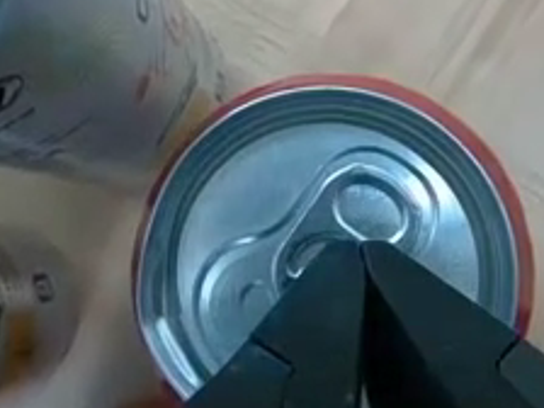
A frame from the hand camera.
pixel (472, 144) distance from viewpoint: 11.3 cm
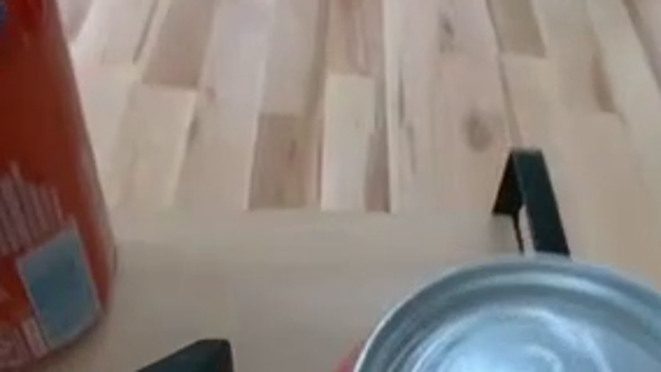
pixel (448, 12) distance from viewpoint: 64.0 cm
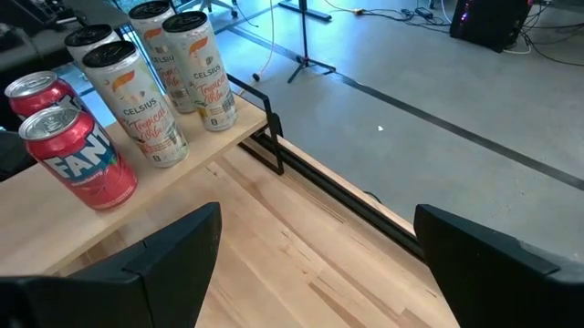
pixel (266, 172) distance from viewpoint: 57.9 cm
